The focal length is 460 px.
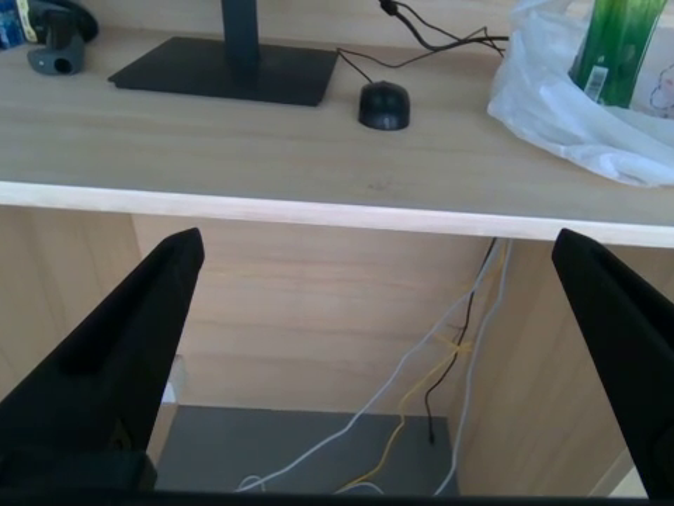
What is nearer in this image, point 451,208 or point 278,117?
point 451,208

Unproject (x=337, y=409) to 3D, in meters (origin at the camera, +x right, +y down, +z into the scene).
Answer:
(0.003, 0.412, 1.188)

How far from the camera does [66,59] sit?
483 millimetres

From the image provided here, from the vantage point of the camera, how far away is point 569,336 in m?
0.629

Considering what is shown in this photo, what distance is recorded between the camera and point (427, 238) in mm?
851

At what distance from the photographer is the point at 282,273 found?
3.000ft

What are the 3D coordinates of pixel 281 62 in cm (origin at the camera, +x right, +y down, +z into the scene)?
(-6.4, -22.2, 53.9)

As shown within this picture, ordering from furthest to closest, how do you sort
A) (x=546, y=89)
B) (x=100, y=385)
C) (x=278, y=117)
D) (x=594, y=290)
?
(x=278, y=117)
(x=546, y=89)
(x=594, y=290)
(x=100, y=385)

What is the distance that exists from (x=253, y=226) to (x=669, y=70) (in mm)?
649

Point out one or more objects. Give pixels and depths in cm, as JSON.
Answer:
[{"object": "green bottle", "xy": [615, 51], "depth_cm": 41.2}, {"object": "bag", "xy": [629, 120], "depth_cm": 34.1}, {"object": "mouse", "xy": [385, 104], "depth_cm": 42.0}]

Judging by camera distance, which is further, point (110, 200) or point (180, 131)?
point (180, 131)

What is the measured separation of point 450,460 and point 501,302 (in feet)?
1.538

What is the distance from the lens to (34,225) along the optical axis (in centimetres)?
57.8

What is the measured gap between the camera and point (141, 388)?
8.8 cm

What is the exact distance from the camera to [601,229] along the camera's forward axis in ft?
1.026

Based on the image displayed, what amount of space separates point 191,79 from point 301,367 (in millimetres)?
766

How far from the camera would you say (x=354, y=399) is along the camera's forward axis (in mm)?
1152

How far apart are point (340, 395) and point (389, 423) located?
0.142m
